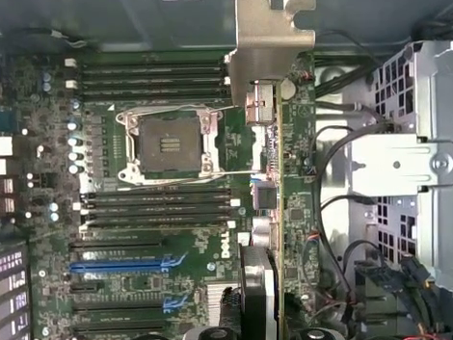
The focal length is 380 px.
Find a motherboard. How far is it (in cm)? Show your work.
Location: (135, 182)
Endpoints: (6, 217), (310, 211)
Apparent size = √((310 − 6)² + (217 − 211)²) = 304 px
Actual size ≈ 29.3 cm
Distance from the camera = focal length × actual size ÷ apparent size = 380 × 29.3 ÷ 304 = 36.6 cm
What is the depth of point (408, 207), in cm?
31.9
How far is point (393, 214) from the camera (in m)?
0.35
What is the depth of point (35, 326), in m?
0.37
